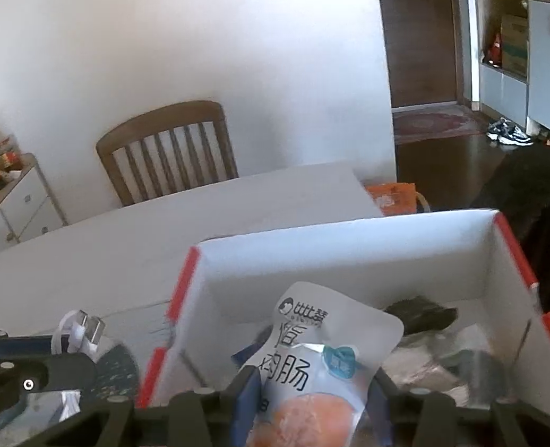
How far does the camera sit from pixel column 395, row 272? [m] 0.36 metres.
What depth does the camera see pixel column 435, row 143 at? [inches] 96 inches.
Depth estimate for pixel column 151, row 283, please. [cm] 52 centimetres.
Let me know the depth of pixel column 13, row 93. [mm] 1147 millimetres.
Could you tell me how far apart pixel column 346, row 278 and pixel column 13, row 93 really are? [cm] 140 centimetres.
